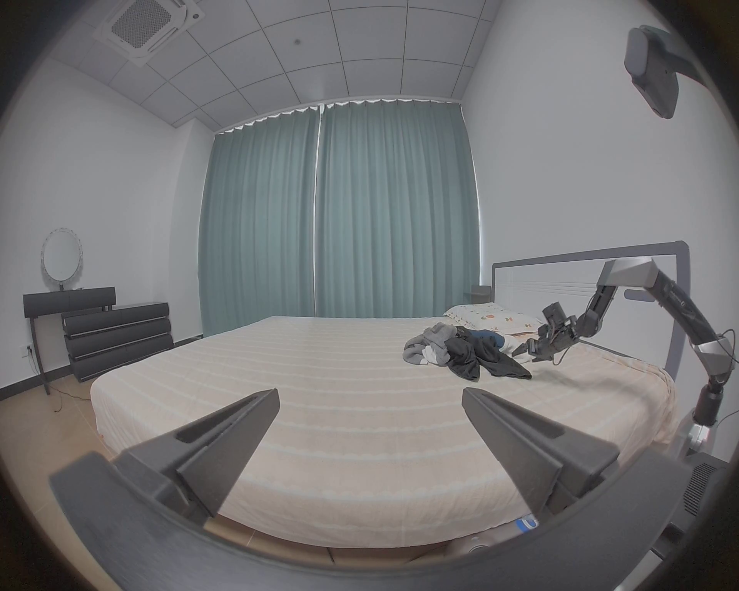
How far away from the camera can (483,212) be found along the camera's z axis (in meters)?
1.735

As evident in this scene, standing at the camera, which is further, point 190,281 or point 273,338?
point 190,281

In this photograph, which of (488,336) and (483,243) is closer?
(488,336)

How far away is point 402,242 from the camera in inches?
75.11

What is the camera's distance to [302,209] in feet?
6.361

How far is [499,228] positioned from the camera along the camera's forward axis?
4.831ft

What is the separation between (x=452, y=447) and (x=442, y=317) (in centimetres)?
137.8

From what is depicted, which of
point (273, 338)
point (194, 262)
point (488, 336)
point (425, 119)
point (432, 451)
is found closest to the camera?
point (432, 451)

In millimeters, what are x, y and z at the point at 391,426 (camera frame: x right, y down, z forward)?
(50, 285, 385)

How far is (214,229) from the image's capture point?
2.025 meters

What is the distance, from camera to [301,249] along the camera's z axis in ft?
6.464

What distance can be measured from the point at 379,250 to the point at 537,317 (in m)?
1.437

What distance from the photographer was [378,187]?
1877 mm

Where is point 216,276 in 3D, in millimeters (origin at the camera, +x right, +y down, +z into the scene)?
(-1855, -232, 2066)

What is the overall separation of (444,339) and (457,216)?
1608 millimetres

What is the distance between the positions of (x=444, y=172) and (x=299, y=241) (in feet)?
5.533

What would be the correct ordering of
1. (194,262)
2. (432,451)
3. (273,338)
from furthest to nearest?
(194,262) → (273,338) → (432,451)

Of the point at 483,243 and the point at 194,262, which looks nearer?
the point at 483,243

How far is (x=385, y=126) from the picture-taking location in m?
1.815

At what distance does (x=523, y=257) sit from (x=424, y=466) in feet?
4.778

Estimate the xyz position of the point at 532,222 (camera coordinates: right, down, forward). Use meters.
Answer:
(1.085, -0.483, 1.045)

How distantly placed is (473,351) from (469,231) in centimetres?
158.9

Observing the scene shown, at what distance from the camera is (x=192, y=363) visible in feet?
1.985
